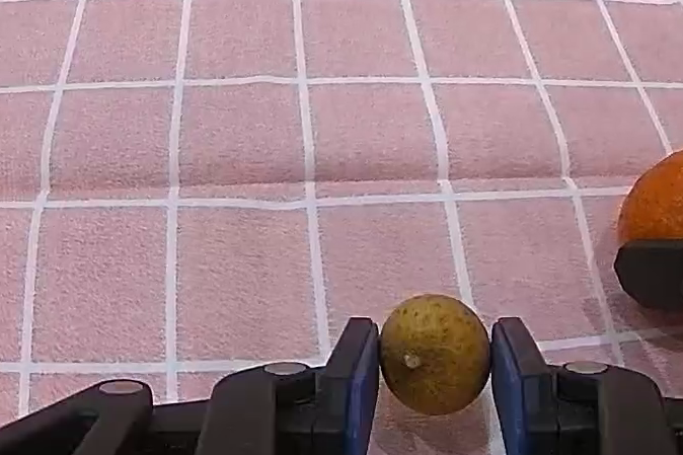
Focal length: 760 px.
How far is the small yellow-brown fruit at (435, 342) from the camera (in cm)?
16.3
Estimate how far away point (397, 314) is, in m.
0.160
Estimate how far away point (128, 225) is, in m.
0.192
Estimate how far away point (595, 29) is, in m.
0.277
